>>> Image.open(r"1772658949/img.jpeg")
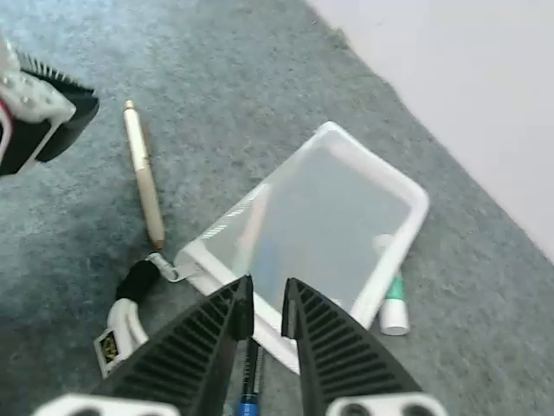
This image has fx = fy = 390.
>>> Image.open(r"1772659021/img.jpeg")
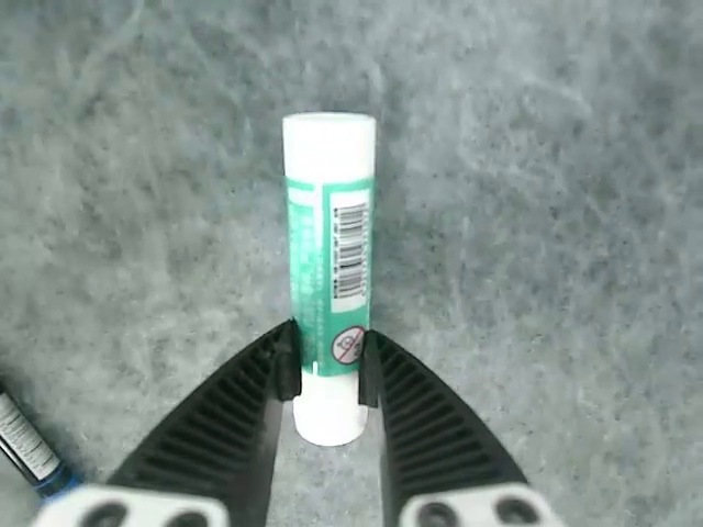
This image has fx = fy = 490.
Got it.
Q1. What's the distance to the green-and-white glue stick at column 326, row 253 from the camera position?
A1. 10.6 centimetres from the camera.

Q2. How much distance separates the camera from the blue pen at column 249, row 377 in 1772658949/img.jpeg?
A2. 24.8 centimetres.

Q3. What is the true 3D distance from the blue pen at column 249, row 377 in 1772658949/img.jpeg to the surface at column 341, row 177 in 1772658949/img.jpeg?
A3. Around 20.4 centimetres, point to point.

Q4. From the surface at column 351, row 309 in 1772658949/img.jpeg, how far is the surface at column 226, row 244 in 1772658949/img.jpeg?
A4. roughly 10.8 centimetres

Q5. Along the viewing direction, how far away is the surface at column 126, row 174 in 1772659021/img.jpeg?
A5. 11.9 centimetres or so.

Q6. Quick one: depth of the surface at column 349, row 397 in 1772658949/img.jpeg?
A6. Roughly 7.8 centimetres from the viewpoint.

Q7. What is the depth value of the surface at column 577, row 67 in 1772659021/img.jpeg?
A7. I'd estimate 11.3 centimetres.

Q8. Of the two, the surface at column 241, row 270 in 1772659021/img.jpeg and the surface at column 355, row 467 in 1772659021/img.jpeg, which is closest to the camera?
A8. That would be the surface at column 241, row 270 in 1772659021/img.jpeg.

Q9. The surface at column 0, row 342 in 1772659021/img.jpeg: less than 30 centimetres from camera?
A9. Yes

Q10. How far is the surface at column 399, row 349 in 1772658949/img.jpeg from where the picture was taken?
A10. It's roughly 29.8 centimetres from the lens.

